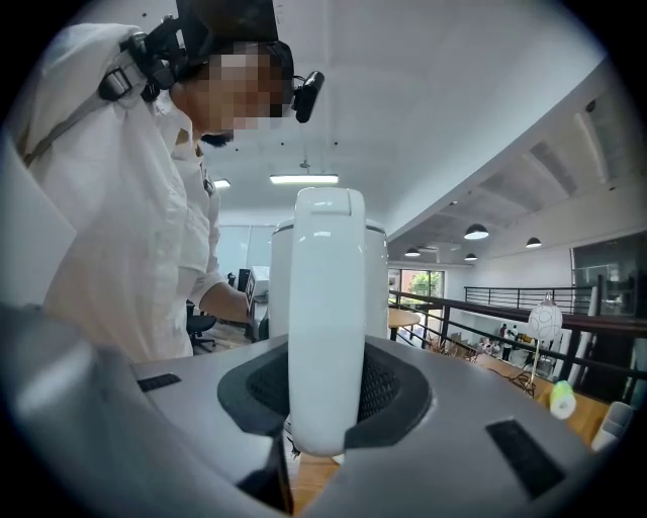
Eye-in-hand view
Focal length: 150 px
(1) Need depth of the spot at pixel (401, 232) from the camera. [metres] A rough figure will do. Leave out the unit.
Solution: 3.0
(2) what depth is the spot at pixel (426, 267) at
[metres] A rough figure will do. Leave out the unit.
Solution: 5.7
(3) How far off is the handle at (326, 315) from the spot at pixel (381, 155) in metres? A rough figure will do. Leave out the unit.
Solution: 3.8
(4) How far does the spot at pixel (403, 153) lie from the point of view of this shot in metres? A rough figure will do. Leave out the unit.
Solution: 2.5
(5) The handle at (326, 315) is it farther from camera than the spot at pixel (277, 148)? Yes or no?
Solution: no
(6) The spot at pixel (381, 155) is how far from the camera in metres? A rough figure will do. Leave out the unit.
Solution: 2.9
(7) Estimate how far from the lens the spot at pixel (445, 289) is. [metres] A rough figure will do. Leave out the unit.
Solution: 5.5
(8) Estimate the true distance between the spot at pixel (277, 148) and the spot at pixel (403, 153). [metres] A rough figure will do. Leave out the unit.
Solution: 2.7
